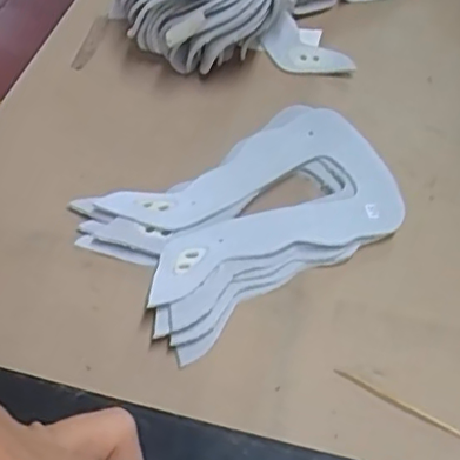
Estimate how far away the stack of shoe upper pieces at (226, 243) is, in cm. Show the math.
Opposite edges: (146, 309), (380, 157)
Physical span ≈ 12.4 cm
Span in pixels = sqrt((380 - 146)^2 + (309 - 157)^2) = 279 px
Focal length ≈ 680 px
Distance = focal length * physical span / span in pixels = 680 * 12.4 / 279 = 30.2 cm
